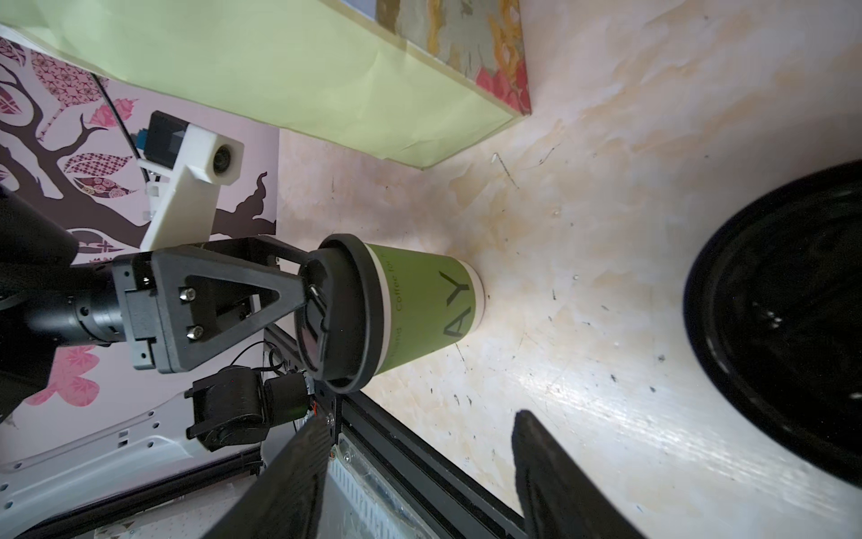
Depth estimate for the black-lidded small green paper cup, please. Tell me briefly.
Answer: About 16.6 centimeters.
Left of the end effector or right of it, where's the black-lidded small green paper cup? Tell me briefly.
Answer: Left.
